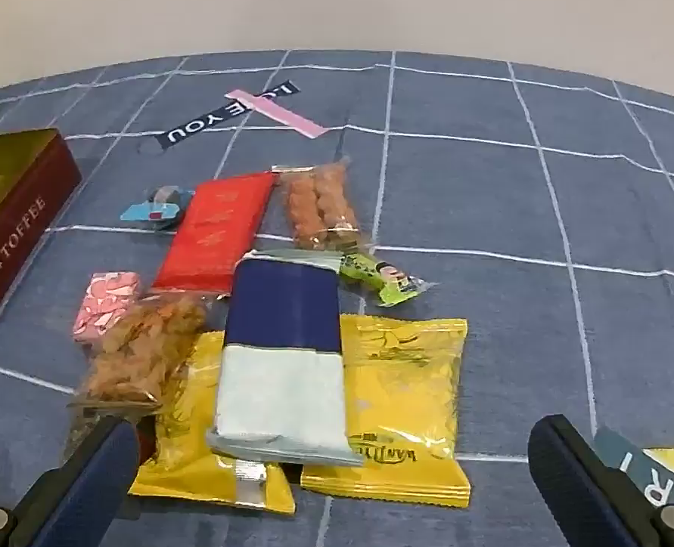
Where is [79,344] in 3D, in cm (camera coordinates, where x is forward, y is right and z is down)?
(22.5, -14.1, 3.8)

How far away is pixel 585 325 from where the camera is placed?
23.5cm

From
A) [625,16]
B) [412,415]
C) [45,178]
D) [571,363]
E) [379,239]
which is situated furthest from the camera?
[625,16]

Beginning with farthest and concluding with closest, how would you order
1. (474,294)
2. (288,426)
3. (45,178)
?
(45,178) > (474,294) > (288,426)

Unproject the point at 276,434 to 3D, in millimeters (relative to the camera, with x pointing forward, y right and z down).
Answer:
(168, -23, 61)

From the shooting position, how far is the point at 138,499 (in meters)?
0.186

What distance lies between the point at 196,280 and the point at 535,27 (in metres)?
0.424

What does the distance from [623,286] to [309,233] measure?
0.649 ft

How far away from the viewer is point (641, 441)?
0.187 meters

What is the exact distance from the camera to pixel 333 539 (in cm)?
17.4

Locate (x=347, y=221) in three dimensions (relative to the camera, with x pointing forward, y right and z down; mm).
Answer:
(273, 6, -30)

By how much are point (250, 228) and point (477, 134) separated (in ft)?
0.670

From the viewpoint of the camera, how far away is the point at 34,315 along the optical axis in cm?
26.3

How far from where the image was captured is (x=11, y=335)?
253 millimetres

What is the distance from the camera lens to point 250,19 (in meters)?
0.466

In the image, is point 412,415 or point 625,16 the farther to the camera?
point 625,16

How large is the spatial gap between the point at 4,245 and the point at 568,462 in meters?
0.351

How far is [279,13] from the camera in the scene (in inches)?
18.05

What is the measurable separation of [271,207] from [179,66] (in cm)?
29.9

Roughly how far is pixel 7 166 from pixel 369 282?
37.9 centimetres

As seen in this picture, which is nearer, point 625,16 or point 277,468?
point 277,468

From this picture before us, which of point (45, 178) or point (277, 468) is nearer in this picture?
point (277, 468)

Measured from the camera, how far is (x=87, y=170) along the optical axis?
0.365 m
